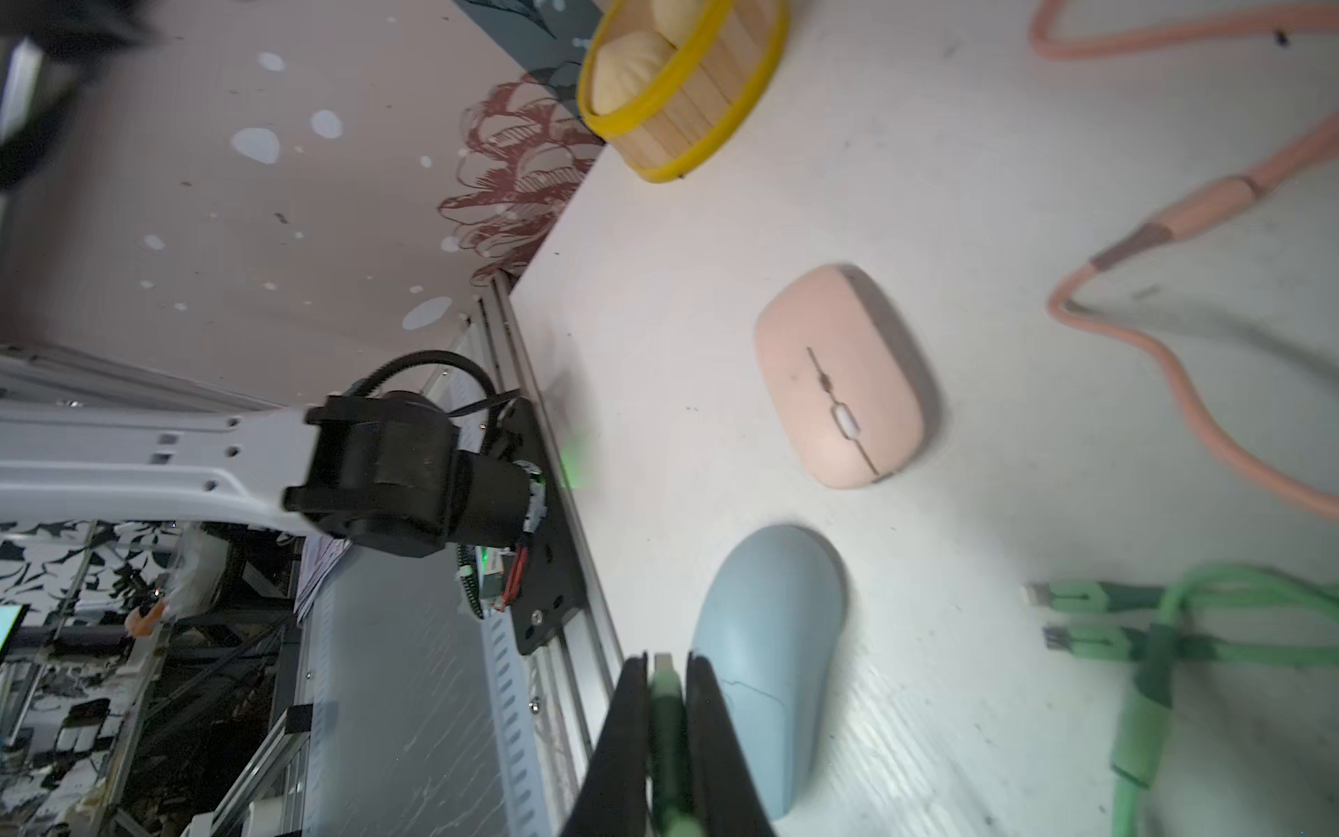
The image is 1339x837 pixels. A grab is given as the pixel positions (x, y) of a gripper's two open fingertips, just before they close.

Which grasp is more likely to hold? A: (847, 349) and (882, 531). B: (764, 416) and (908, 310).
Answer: B

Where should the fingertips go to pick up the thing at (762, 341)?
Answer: [[768, 418], [911, 324]]

